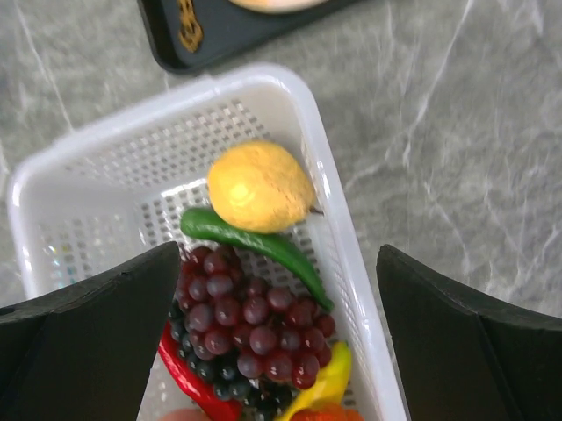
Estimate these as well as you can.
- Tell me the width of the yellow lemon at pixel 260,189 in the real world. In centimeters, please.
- 7.4 cm
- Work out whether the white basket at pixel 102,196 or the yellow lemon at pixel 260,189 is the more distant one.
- the white basket
